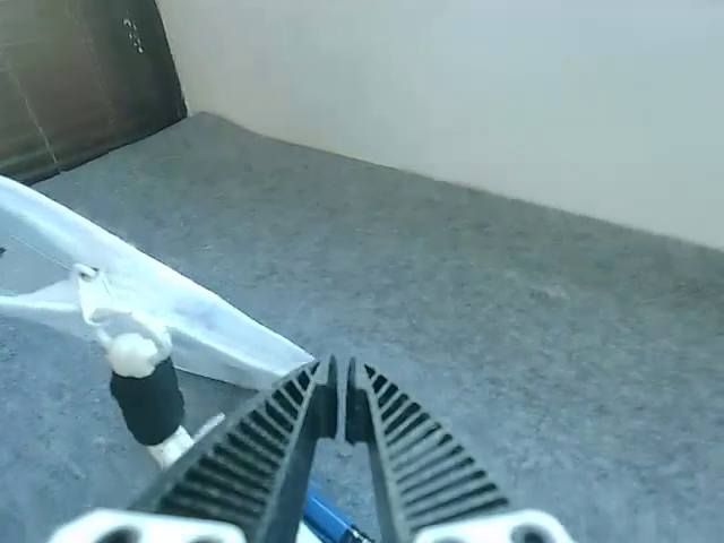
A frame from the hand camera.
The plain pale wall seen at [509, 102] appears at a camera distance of 460mm.
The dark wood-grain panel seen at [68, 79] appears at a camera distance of 610mm.
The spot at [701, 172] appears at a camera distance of 405mm.
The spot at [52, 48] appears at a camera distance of 584mm.
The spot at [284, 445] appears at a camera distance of 97mm.
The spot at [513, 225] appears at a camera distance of 466mm.
